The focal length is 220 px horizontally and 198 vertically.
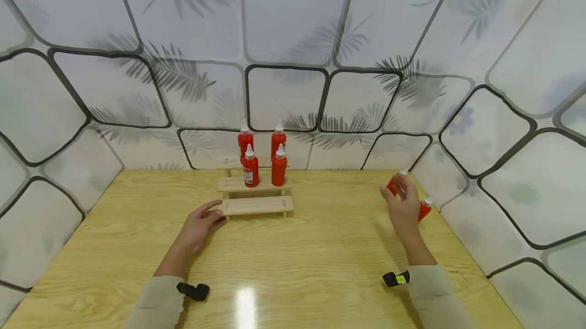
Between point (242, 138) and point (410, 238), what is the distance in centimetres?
44.9

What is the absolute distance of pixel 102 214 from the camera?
0.56 meters

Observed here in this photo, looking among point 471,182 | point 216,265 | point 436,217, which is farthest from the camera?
point 436,217

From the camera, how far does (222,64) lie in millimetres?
469

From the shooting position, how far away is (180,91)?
508 mm

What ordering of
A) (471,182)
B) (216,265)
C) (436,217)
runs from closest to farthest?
(216,265) < (471,182) < (436,217)

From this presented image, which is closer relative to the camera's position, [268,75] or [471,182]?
[268,75]

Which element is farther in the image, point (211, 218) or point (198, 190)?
point (198, 190)

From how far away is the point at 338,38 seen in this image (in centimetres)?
45.2

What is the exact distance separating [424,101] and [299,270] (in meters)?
0.58

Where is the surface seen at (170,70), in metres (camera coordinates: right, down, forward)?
(-0.260, -0.223, 0.469)

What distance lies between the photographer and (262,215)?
607 mm

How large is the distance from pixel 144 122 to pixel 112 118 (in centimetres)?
7.7

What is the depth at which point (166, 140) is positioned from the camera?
1.997 feet

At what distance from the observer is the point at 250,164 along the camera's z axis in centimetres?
53.5

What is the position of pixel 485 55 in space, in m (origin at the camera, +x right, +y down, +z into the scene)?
(0.447, -0.280, 0.509)

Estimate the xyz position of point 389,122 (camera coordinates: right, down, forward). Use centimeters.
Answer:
(28.8, -13.5, 64.7)

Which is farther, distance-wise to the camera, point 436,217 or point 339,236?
point 436,217

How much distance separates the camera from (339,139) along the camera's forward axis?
670 millimetres

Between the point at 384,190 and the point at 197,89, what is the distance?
50.5cm

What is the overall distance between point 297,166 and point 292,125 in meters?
0.18

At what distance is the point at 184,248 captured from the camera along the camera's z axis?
45.4cm

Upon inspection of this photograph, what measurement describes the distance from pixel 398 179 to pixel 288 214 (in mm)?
302
